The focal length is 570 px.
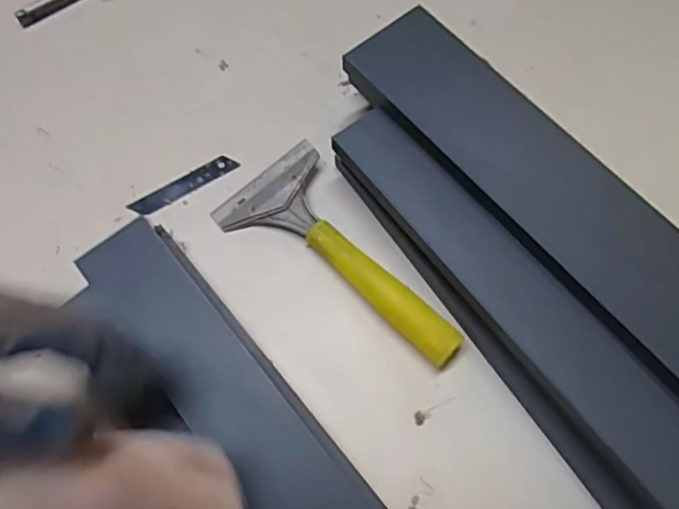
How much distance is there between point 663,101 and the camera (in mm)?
500

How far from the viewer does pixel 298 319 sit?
16.93 inches

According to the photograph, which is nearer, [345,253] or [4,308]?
[4,308]

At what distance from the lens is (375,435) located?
0.402m

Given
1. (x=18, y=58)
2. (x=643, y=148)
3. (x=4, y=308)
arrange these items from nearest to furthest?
(x=4, y=308)
(x=643, y=148)
(x=18, y=58)

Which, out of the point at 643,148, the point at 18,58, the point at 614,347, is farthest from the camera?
the point at 18,58

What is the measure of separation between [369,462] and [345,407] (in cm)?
4.1

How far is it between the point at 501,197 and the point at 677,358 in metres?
0.158

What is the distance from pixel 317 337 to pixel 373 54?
221 millimetres

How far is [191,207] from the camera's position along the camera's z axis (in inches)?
18.70

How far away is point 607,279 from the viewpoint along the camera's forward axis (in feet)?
1.310

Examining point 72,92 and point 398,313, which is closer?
point 398,313

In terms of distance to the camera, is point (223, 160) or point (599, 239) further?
point (223, 160)

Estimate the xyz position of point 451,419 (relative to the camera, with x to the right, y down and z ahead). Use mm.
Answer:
(80, 118, 408)

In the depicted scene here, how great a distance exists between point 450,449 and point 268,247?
0.204m

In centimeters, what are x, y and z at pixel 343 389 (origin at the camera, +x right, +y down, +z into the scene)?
(0.3, 9.8, 41.3)

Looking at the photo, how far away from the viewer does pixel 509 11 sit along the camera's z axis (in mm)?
543

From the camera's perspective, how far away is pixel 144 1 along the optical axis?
0.563m

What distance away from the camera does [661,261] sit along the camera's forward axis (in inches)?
15.37

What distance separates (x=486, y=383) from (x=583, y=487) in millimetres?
93

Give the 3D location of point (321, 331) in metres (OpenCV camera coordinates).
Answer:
(-0.014, 0.058, 0.425)

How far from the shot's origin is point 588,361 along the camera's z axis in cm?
40.0

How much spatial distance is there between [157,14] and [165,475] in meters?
0.448
